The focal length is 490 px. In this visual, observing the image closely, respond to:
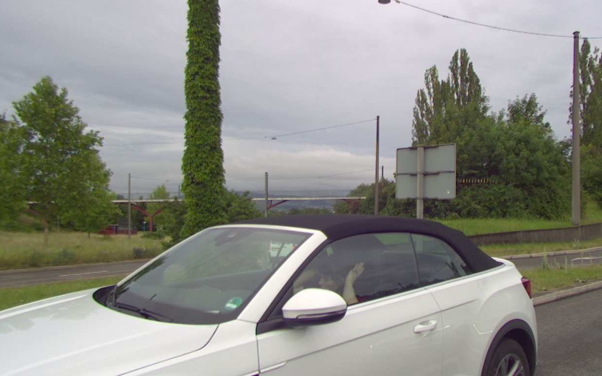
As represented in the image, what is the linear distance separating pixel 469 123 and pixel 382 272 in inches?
1452

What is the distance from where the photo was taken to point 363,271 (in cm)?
409

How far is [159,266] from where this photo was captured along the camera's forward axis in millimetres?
3274

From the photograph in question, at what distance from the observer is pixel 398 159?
14.8 m

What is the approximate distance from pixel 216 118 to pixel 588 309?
35.8 ft

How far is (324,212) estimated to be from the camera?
3192 millimetres

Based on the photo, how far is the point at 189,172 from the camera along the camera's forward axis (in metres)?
14.9

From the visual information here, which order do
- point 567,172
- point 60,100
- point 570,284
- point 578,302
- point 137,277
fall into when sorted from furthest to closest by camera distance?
point 567,172 → point 60,100 → point 570,284 → point 578,302 → point 137,277

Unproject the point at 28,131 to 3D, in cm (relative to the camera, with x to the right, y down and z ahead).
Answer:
(-1654, -326, 3076)

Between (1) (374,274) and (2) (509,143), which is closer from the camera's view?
(1) (374,274)

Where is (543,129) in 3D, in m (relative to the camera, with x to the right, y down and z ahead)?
(16.77, -3.90, 32.90)

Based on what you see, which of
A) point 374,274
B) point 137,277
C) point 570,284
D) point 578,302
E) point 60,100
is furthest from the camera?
point 60,100

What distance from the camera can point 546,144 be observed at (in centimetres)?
3307

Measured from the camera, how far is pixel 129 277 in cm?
320

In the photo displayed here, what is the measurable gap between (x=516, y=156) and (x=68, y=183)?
28.2 metres

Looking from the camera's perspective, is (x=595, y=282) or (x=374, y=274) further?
(x=595, y=282)

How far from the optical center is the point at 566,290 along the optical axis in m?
9.36

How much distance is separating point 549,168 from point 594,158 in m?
20.6

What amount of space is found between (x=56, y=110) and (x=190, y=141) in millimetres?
19861

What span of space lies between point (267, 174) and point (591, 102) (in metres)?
63.8

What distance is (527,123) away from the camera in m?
35.1

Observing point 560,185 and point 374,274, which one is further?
point 560,185

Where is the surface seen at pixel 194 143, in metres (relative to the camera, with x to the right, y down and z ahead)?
(-3.10, -1.24, 14.48)
